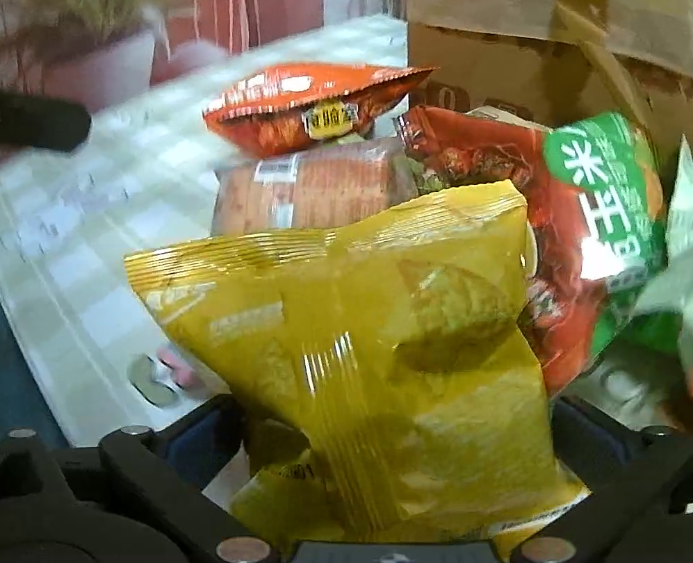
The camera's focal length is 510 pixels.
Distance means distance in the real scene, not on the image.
The spot at (11,42) lies at a distance from the spot at (174,317) of about 0.529 m.
The distance between the lens and the spot at (557,273) is 0.161 m.
Seen from the camera, the spot at (283,169) lies at a depth of 0.216 m.
In this image, the depth of the spot at (11,42) is roughly 0.435 m.
The spot at (395,151) appears at a camera distance of 0.203 m.
The spot at (174,317) and the spot at (461,129) differ in depth, and the closer of them is the spot at (174,317).
From the viewpoint of this photo, the spot at (469,91) is 0.302 m away.
